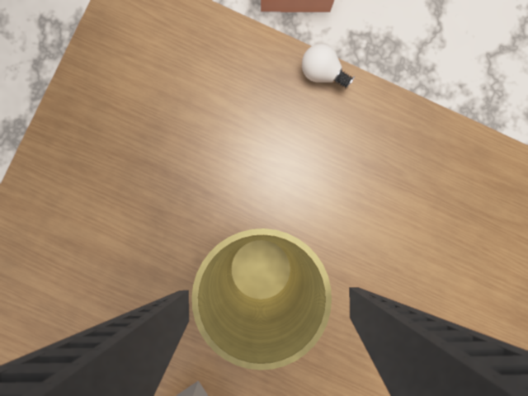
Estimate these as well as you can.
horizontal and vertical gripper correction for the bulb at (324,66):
right by 40 mm; up by 139 mm
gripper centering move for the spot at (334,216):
right by 51 mm; up by 32 mm
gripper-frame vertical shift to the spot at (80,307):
down by 36 mm
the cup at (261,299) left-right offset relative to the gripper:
left by 5 mm
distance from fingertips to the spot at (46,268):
194 mm
